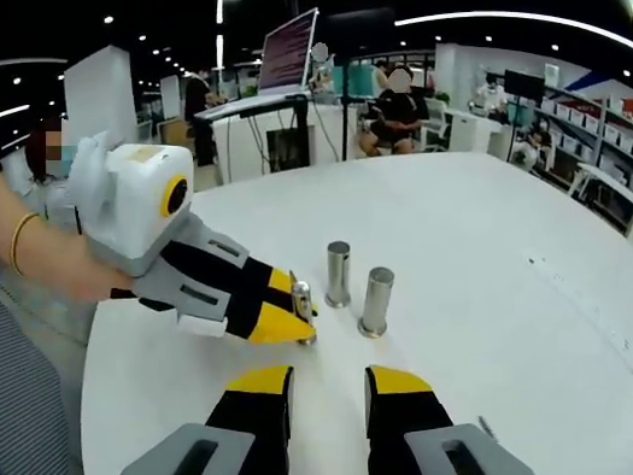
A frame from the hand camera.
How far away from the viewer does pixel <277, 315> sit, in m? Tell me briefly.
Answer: Along the camera's viewing axis, pixel <277, 315> is 0.164 m out.
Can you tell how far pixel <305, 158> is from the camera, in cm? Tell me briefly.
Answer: The estimated depth of pixel <305, 158> from the camera is 84.6 cm.
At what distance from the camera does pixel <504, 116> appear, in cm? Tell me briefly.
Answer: In camera coordinates, pixel <504, 116> has a depth of 288.1 cm.
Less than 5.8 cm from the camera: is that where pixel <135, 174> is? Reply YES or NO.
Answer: NO.
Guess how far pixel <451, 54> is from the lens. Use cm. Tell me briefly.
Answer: Pixel <451, 54> has a depth from the camera of 390.1 cm.
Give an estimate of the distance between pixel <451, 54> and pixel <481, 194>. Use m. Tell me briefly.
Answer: The actual distance between pixel <451, 54> and pixel <481, 194> is close to 5.810 m.
